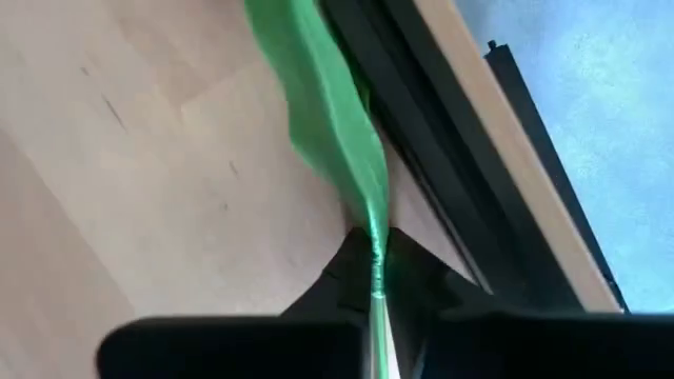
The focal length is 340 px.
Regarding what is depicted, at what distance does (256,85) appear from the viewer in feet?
0.339

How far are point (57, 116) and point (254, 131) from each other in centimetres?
6.1

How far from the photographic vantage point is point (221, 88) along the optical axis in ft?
0.340

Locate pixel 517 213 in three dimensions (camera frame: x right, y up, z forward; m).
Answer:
(0.048, -0.007, 0.090)

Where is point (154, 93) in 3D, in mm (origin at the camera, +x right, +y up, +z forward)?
(-55, 28, 103)

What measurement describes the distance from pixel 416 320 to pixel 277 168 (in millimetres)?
61

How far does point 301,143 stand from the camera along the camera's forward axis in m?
0.105

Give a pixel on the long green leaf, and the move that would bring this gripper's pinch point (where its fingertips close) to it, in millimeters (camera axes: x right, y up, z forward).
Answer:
[315,95], offset (-16, 44, -13)

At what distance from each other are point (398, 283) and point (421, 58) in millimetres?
56

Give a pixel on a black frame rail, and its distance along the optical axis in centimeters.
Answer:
(422, 116), 8.9 centimeters

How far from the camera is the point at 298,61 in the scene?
0.317ft

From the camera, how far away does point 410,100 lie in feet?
0.291

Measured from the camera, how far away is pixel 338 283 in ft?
0.223

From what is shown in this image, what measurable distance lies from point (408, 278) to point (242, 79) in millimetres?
74

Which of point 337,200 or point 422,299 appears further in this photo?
point 337,200

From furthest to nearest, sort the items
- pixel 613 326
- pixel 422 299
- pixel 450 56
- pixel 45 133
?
pixel 45 133
pixel 450 56
pixel 422 299
pixel 613 326

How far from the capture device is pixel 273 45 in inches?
3.92

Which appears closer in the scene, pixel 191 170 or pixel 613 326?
pixel 613 326

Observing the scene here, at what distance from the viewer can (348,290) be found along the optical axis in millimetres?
65
